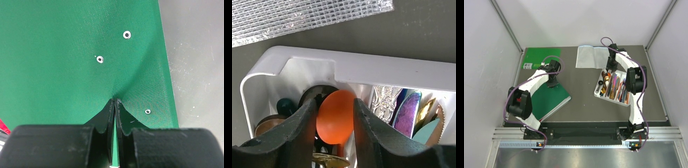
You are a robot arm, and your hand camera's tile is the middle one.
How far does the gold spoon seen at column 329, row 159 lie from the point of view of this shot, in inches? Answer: 7.1 inches.
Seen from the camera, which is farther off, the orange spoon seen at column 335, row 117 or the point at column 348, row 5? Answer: The orange spoon seen at column 335, row 117.
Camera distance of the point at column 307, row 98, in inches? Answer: 6.5 inches.
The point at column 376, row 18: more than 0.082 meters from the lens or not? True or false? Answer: True.
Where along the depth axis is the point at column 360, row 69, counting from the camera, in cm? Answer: 13.2 centimeters.
